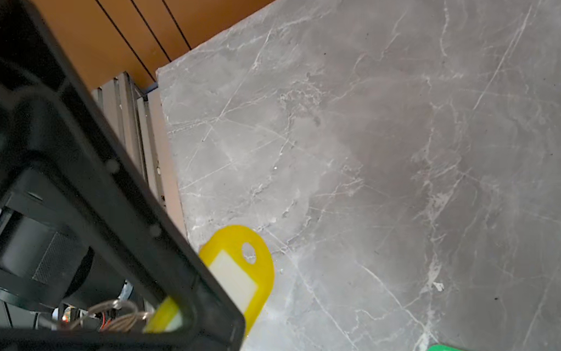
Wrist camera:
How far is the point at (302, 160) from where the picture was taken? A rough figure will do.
0.39 metres.
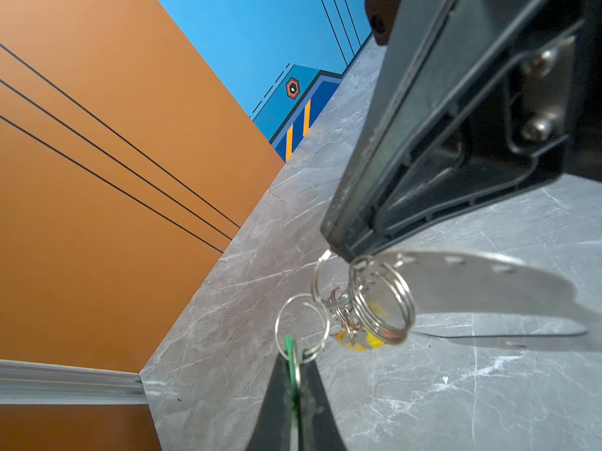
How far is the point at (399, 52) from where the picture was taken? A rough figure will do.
0.07 metres.
